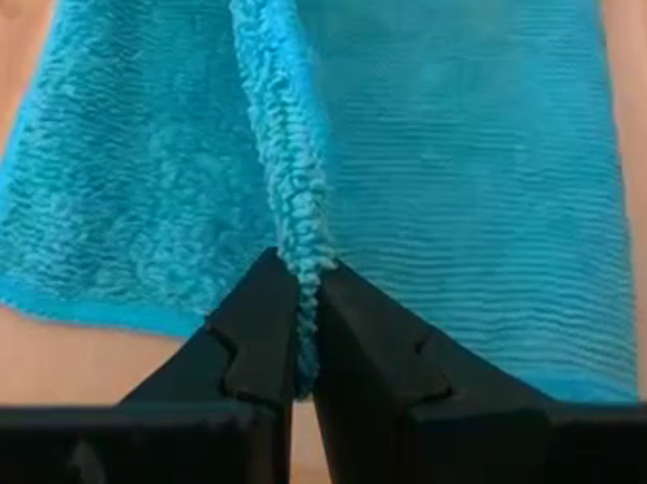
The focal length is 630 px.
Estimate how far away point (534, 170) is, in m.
0.156
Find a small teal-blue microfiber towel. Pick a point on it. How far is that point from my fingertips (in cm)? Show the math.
Where the fingertips would meet: pixel (299, 277), depth ≈ 11.0 cm
Small teal-blue microfiber towel: pixel (414, 74), depth ≈ 16.5 cm
Ahead = object depth - fingertip depth = 16.5 - 11.0 = 5.5 cm
Right of the fingertips ≈ 3.6 cm
Down from the fingertips ≈ -4.4 cm
Distance = sqrt(ahead^2 + right^2 + down^2) = sqrt(5.5^2 + 3.6^2 + (-4.4)^2) = 7.9 cm
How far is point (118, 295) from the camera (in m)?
0.144
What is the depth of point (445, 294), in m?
0.144
